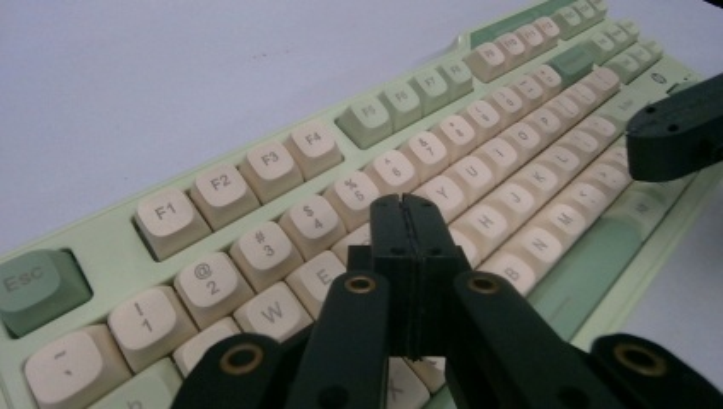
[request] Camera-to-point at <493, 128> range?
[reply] approx. 16.9 cm
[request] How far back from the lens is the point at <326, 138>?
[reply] approx. 14.4 cm
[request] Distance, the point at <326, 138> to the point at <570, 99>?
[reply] approx. 13.3 cm
